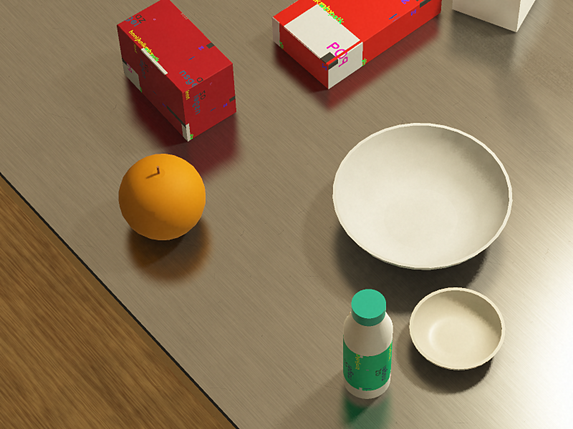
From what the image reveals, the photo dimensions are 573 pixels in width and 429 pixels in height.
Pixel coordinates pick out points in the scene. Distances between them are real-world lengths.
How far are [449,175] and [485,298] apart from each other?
0.155 metres

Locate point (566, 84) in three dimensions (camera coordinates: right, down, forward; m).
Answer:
(0.290, -0.135, 1.786)

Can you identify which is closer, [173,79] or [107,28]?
[173,79]

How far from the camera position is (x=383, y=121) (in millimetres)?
1764

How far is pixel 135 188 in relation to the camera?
1634 mm

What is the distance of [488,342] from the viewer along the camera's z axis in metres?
1.601

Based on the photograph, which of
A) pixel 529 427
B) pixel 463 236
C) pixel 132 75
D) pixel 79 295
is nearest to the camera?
pixel 529 427

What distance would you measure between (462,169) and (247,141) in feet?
0.727

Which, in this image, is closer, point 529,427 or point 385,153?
point 529,427

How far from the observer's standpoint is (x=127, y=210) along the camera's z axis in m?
1.643

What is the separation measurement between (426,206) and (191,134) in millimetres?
252

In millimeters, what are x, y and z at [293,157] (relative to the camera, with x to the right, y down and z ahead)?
(7, -58, 1740)

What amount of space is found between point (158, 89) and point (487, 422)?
48.0 centimetres

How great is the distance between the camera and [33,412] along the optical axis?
103.79 inches

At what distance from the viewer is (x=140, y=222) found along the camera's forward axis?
1.639 metres

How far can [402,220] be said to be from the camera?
168.7cm

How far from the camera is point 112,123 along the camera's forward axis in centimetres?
177.1
